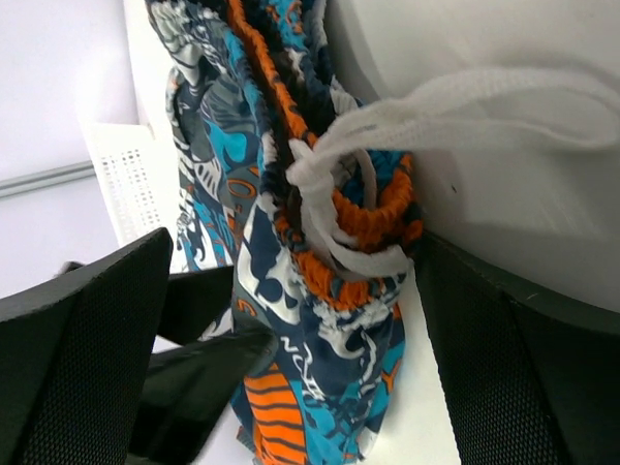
Where along the depth axis is the drawstring, counting from the camera, in millimetres? Use a full sentence. Answer: The drawstring sits 112mm from the camera.
left or right of the jaws: the drawstring
Use a full sentence. Answer: From the hand's current position, the drawstring is to the right.
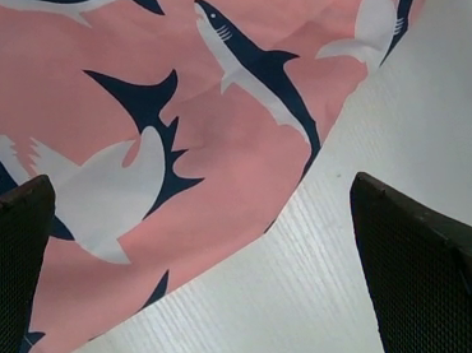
Where along the depth axis is the pink fabric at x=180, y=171, counting from the camera, in millimetres? Use a full sentence. Answer: The pink fabric sits 267mm from the camera.
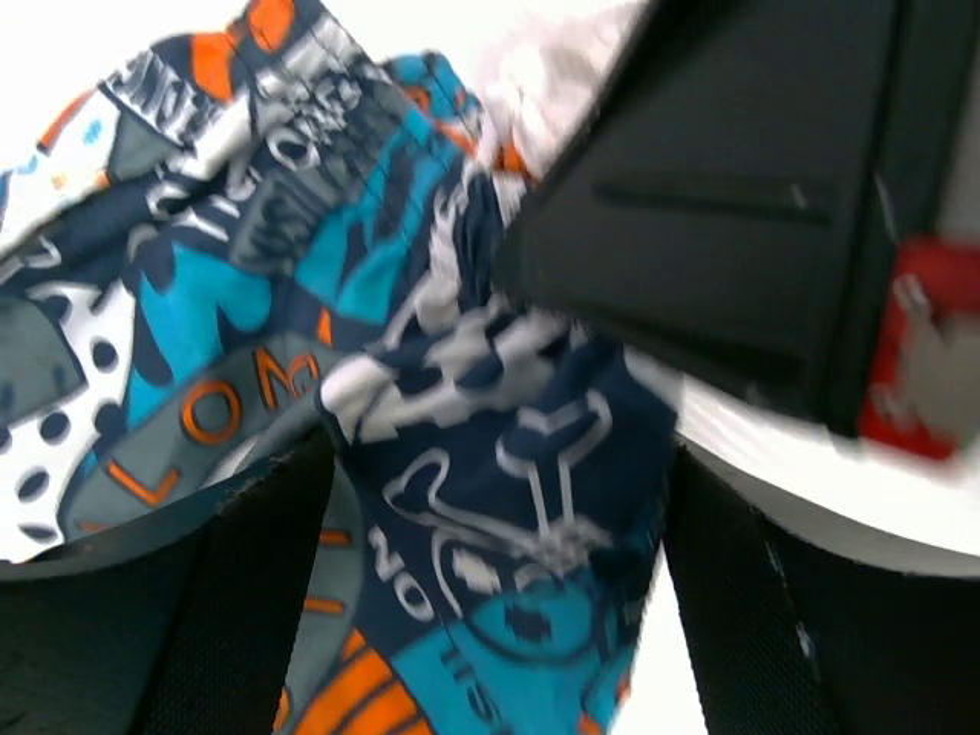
Where along the depth axis is the printed cloth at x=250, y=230, counting from the camera, in millimetres? Use a full sentence. Answer: The printed cloth sits 187mm from the camera.
